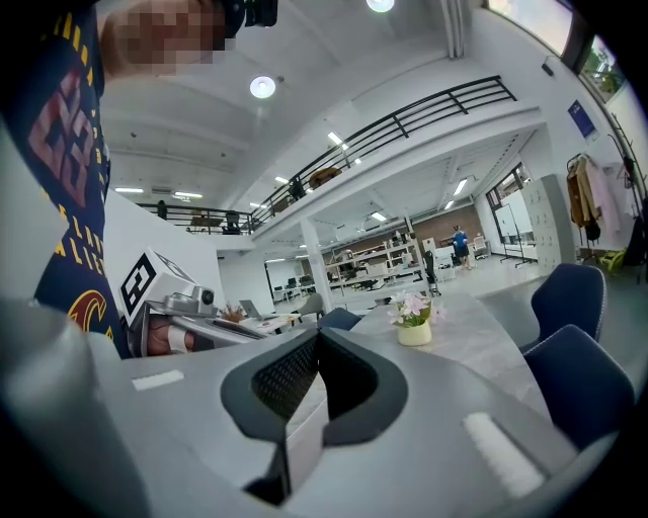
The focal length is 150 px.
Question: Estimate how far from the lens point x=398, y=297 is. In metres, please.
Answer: 0.52 meters

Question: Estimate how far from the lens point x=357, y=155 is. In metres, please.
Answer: 3.06 meters

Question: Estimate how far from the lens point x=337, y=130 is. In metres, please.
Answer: 3.70 meters

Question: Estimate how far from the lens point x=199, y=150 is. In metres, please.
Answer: 4.05 meters

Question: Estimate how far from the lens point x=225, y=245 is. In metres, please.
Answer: 4.40 meters

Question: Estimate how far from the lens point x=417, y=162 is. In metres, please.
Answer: 2.15 meters

